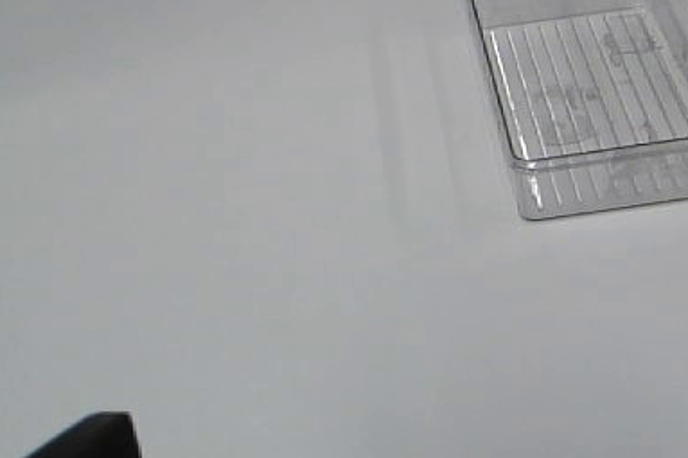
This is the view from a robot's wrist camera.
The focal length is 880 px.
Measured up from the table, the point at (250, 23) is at 0 millimeters.
